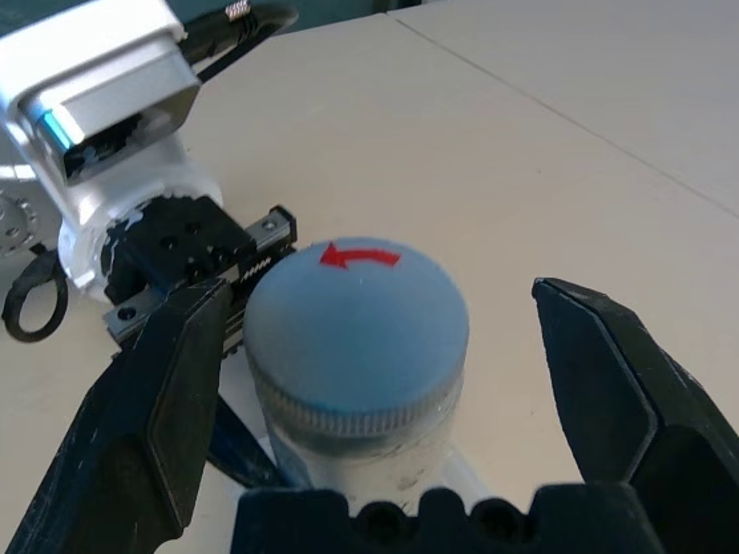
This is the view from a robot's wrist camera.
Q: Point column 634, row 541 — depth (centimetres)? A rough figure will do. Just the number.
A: 6
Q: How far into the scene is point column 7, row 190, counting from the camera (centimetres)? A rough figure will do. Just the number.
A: 21
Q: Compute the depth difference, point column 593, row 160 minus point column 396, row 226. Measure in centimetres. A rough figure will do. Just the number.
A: 7
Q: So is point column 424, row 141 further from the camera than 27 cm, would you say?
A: Yes.
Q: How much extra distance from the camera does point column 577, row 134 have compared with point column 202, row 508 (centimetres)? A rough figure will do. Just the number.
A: 26
